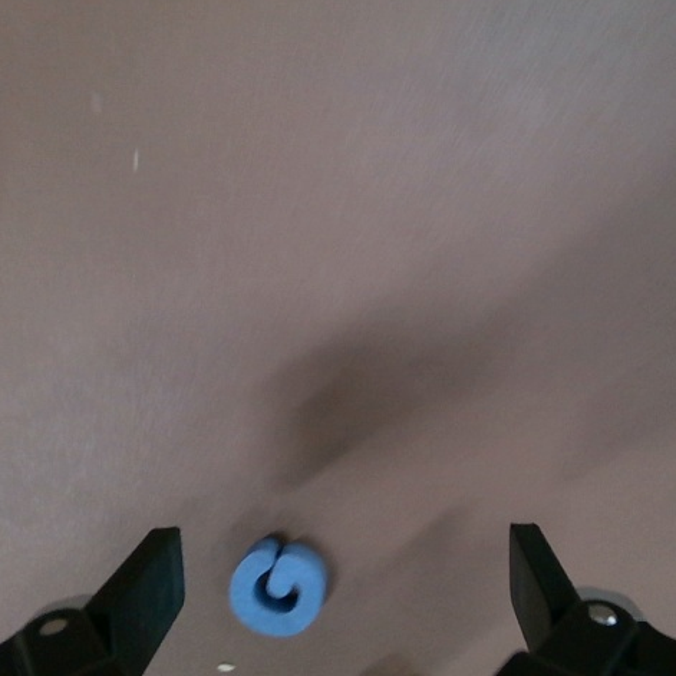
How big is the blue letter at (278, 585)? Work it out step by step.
Real size ≈ 3.3 cm
Endpoints: (256, 632), (300, 543)
Size in pixels = √((300 - 256)² + (632 - 543)²) = 99 px
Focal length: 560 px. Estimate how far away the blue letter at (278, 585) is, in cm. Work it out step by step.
Depth = focal length × real size / size in pixels = 560 × 3.3 / 99 = 18.7 cm
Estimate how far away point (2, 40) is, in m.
0.165
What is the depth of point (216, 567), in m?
0.191
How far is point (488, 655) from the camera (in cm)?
19.5
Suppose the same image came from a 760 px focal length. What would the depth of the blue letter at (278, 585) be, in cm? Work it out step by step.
Depth = focal length × real size / size in pixels = 760 × 3.3 / 99 = 25.3 cm
